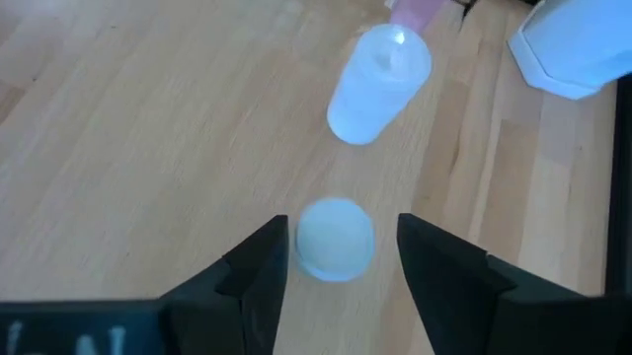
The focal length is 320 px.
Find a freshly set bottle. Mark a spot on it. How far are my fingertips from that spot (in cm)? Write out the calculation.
Where the fingertips would meet: pixel (346, 231), depth ≈ 10.9 cm
Freshly set bottle: pixel (336, 238), depth ≈ 10.3 cm
Forward = object depth − fingertip depth = 10.3 − 10.9 = -0.6 cm
Right of the fingertips ≈ -0.4 cm
Down from the fingertips ≈ 0.1 cm
Distance = √(forward² + right² + down²) = √((-0.6)² + (-0.4)² + 0.1²) = 0.7 cm
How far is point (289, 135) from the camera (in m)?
0.176
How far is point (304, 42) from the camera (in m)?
0.194
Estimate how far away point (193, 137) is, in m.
0.169
